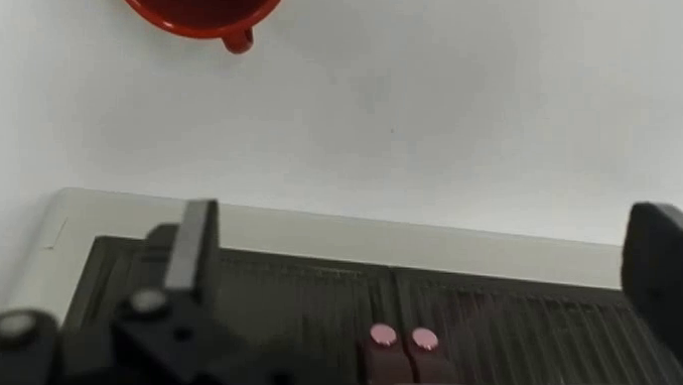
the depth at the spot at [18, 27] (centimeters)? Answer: 43.3cm.
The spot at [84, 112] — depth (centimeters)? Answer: 46.5cm.
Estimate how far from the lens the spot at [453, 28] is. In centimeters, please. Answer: 43.8cm.
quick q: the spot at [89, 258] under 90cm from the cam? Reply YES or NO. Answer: YES.
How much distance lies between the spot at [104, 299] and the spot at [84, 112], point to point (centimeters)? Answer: 13.3cm.
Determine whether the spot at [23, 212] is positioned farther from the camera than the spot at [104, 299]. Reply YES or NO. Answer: YES.
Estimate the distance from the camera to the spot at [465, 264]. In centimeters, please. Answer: 48.4cm.
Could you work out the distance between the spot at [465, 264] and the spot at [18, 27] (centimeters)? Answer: 31.6cm.
